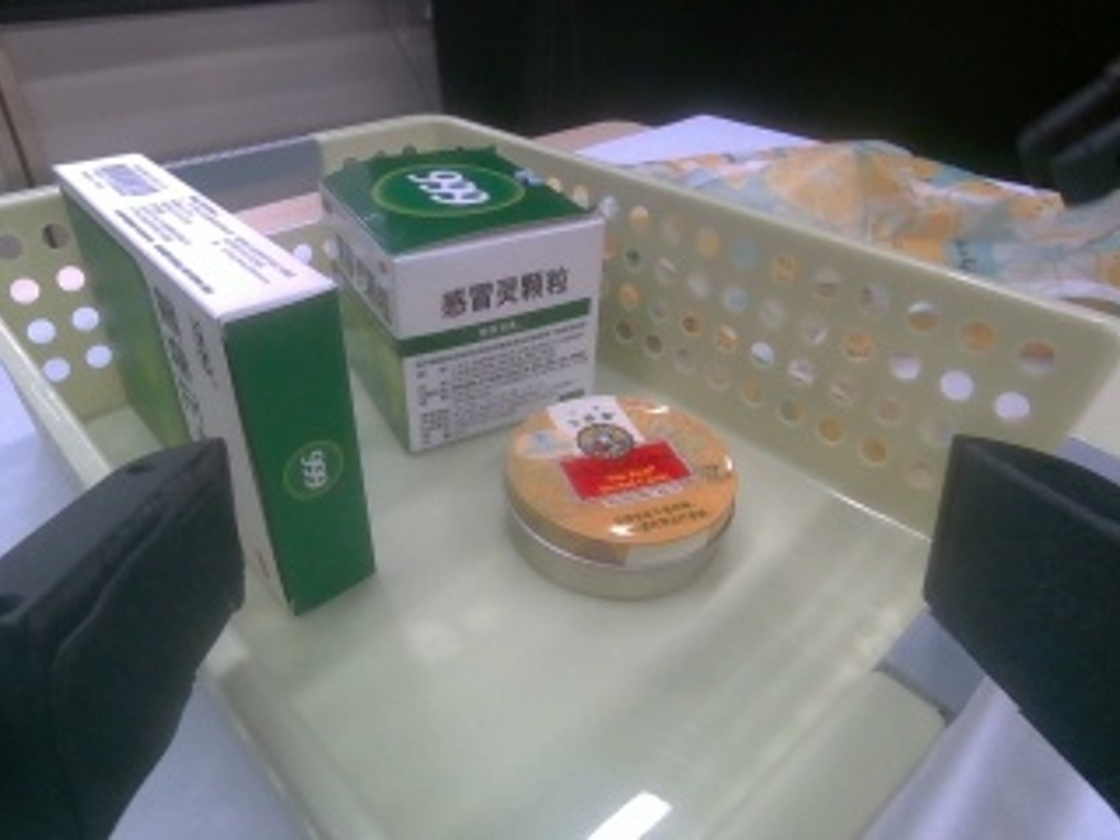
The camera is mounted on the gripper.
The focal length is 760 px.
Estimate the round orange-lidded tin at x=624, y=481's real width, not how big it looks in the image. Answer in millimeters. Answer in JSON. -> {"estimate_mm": 65}
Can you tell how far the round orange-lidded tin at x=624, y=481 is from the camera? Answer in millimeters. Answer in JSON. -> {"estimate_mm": 225}
